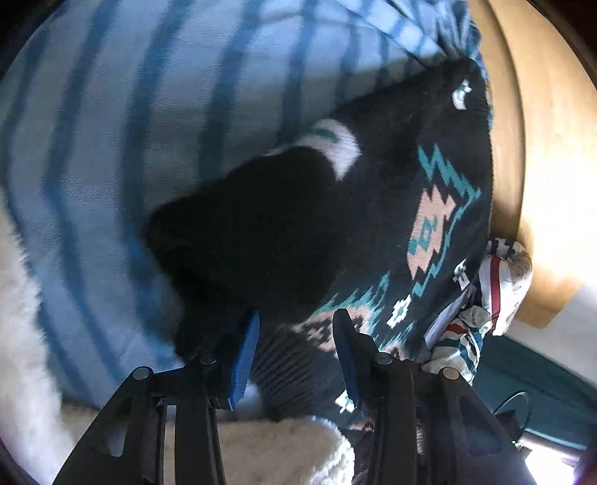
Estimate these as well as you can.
Operator: Which sits closer to the camera, the surface at (116, 201) or the surface at (440, 364), in this frame?
Robot: The surface at (116, 201)
Operator: what is distance of the surface at (137, 233) to the camera
Robot: 9.4 cm
Operator: Looking at this photo, what's the depth of the surface at (374, 368)?
Robot: 7.1 cm
